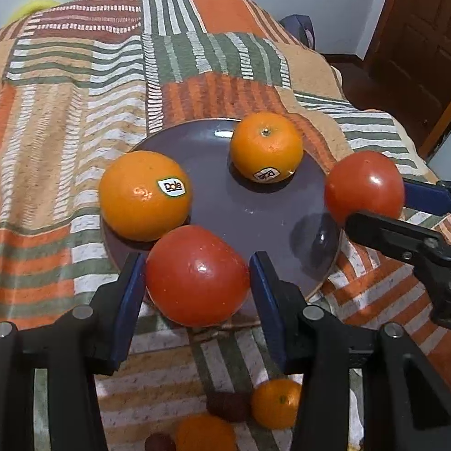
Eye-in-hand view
Discarding the one that sits higher in the picture, which of the stickered orange at <145, 195> or the red tomato at <197, 275> is kept?
the red tomato
Would an on-camera flash light the stickered orange at <145, 195> less strongly than the red tomato at <197, 275>?
yes
